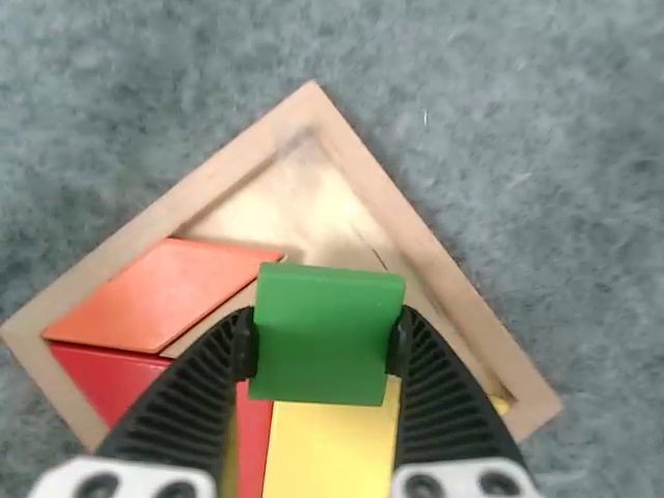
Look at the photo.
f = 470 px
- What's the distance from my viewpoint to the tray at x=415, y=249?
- That's 6.2 in.
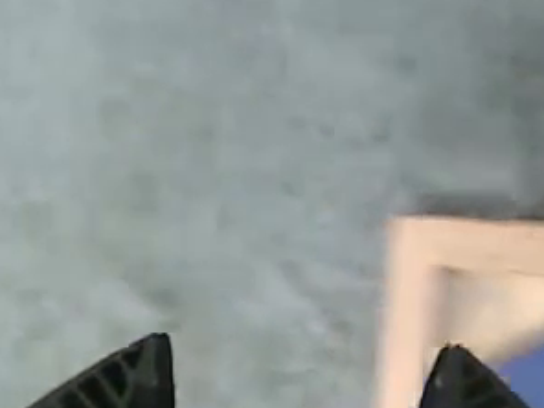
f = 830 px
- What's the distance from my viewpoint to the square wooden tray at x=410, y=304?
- That's 7.6 in.
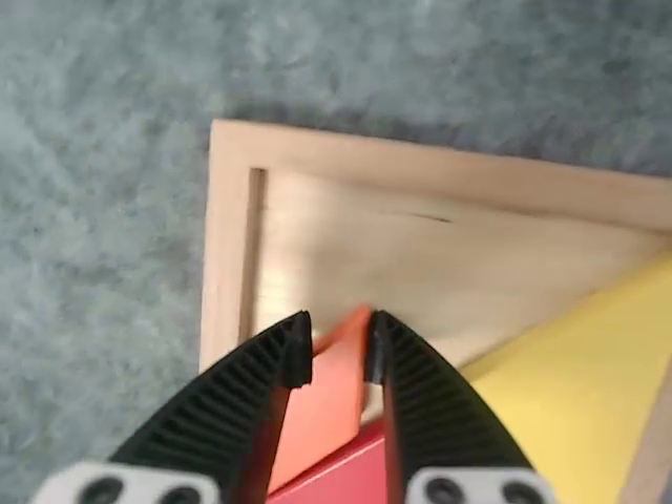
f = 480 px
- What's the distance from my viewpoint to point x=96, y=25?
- That's 5.0 in.
